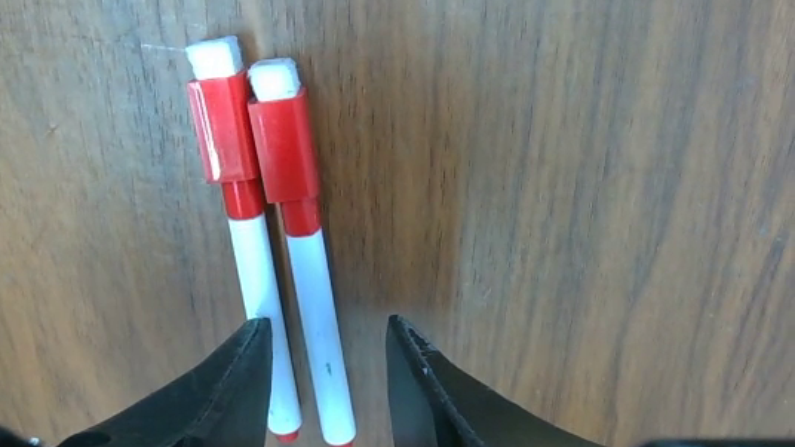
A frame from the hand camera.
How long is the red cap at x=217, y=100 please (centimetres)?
around 3.3 centimeters

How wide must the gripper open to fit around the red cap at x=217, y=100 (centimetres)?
around 1.2 centimeters

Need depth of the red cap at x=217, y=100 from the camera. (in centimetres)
around 12.6 centimeters

